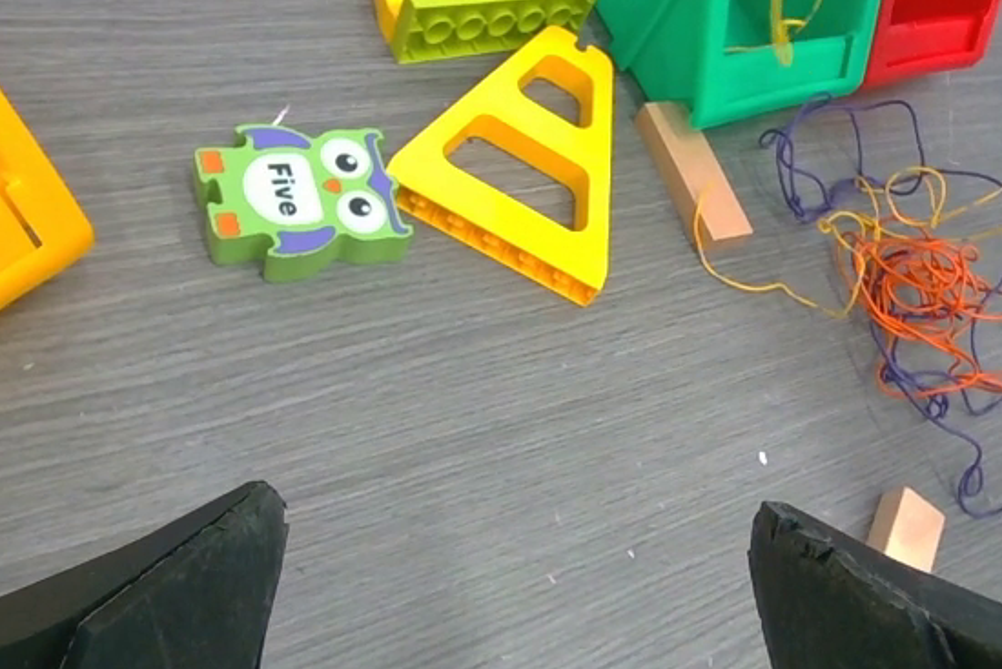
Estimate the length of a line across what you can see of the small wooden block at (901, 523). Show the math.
Real span ≈ 2.9 cm
Edge pixels: (876, 513), (940, 539)
Span in the image = sqrt((940 - 876)^2 + (539 - 513)^2) = 69 px
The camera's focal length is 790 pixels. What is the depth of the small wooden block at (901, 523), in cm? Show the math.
Distance from the camera = focal length * real span / span in the image = 790 * 2.9 / 69 = 33.2 cm
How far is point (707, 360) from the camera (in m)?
0.344
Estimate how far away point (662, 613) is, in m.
0.294
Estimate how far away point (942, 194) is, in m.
0.448
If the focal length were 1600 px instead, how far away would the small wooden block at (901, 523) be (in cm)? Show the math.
Distance from the camera = focal length * real span / span in the image = 1600 * 2.9 / 69 = 67.2 cm
